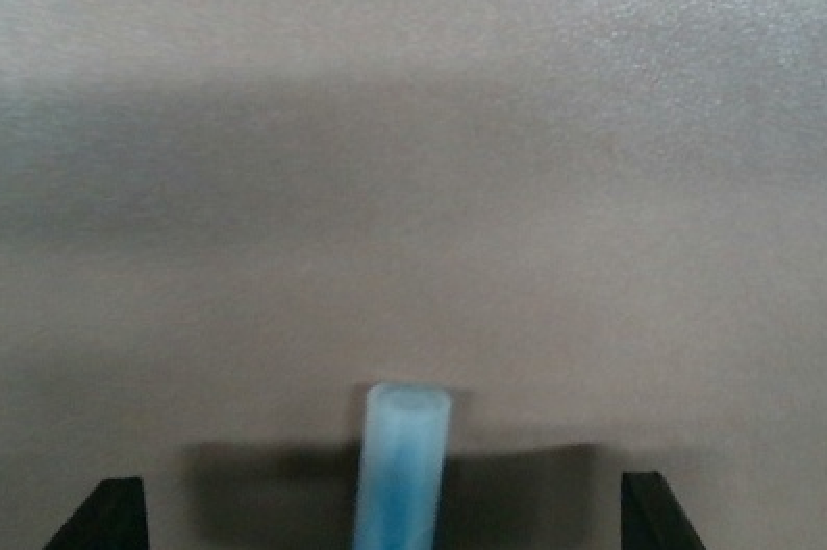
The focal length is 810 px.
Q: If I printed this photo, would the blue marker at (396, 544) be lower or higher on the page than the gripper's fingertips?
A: lower
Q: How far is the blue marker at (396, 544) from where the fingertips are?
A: 0.015 meters
